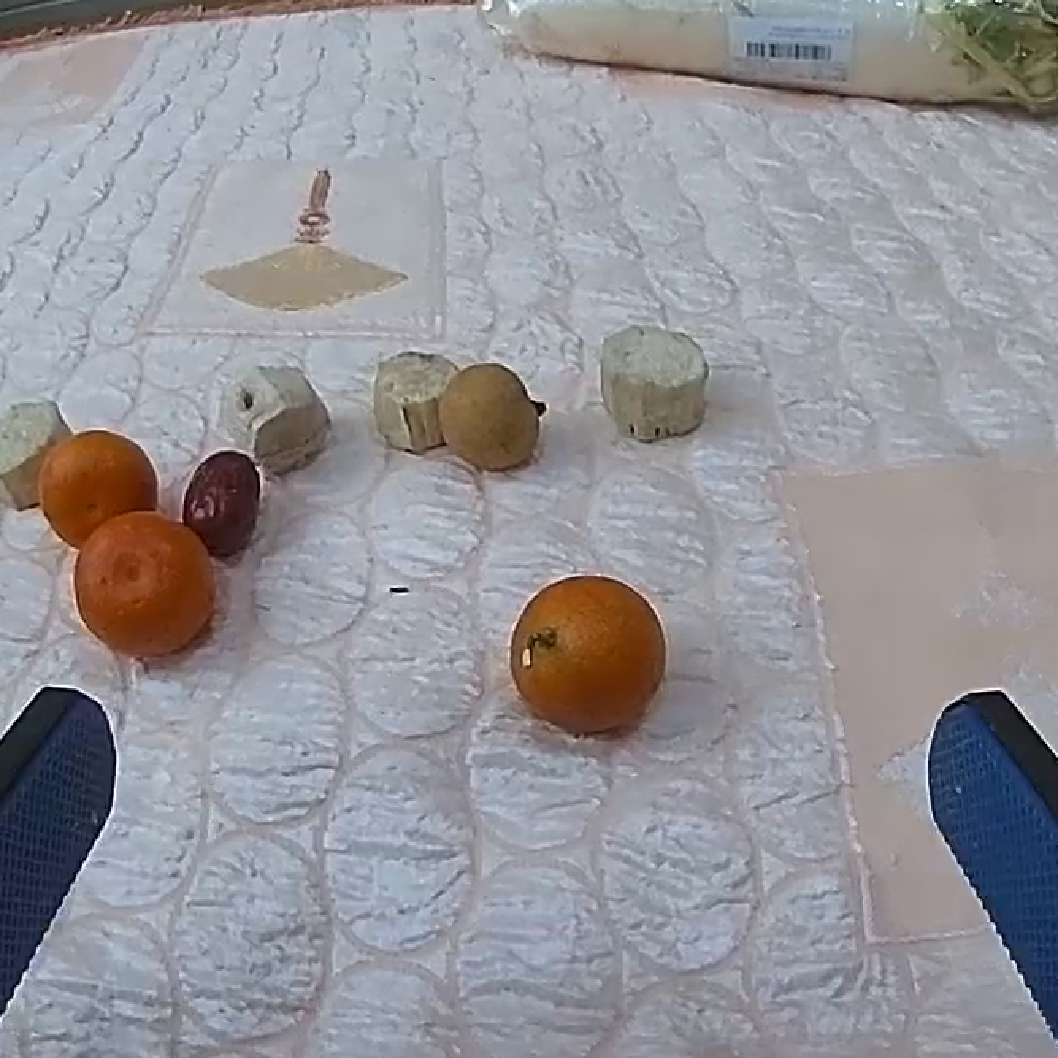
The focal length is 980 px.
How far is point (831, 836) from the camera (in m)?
0.177
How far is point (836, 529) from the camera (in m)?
0.241
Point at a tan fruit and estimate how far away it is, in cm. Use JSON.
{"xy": [494, 424], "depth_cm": 25.2}
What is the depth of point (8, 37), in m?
0.619
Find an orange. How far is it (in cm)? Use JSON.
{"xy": [590, 640], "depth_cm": 18.8}
